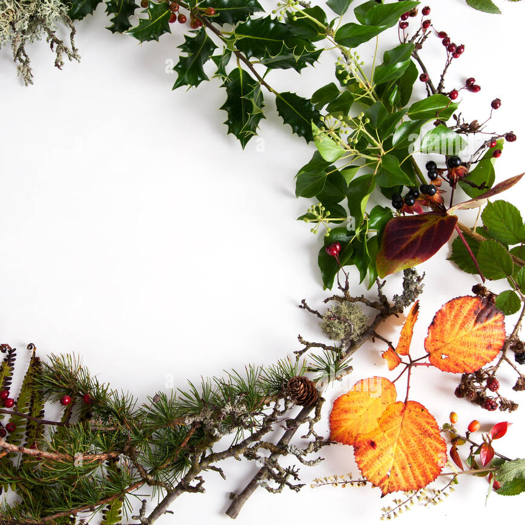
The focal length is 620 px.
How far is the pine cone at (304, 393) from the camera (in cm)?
46.9
